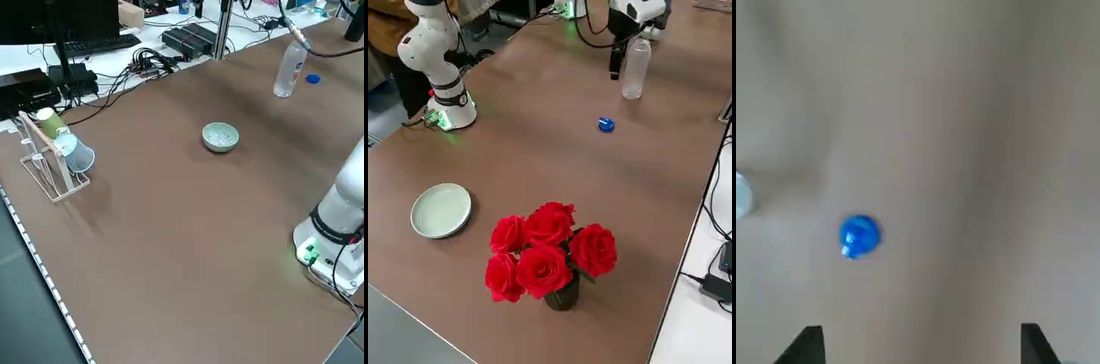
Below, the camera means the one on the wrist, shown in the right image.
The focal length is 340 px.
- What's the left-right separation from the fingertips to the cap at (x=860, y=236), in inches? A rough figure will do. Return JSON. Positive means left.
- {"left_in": 5}
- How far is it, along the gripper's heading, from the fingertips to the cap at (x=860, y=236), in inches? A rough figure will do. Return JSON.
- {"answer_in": 15}
